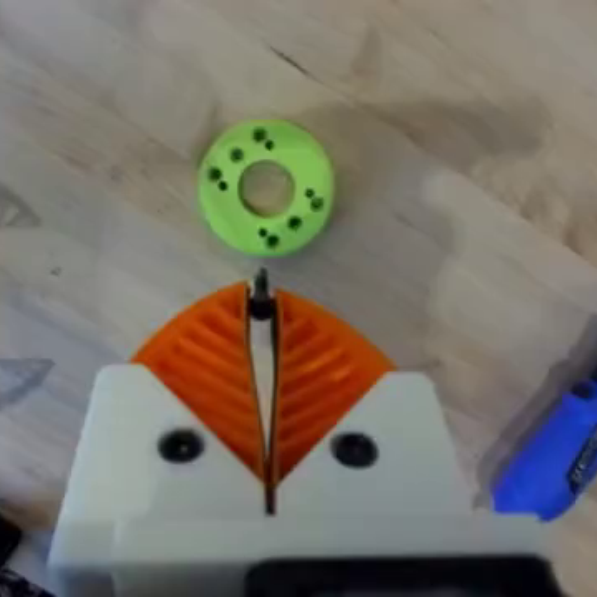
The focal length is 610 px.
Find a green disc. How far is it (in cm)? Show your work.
Location: (264, 186)
Endpoints: (266, 120), (266, 256)
Span in pixels = 256 − 120 = 136 px
Actual span ≈ 8.8 cm
Distance from the camera = focal length × actual span / span in pixels = 610 × 8.8 / 136 = 39.5 cm
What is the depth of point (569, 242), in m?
0.41
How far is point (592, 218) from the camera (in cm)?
41.0
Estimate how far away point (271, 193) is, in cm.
41.4
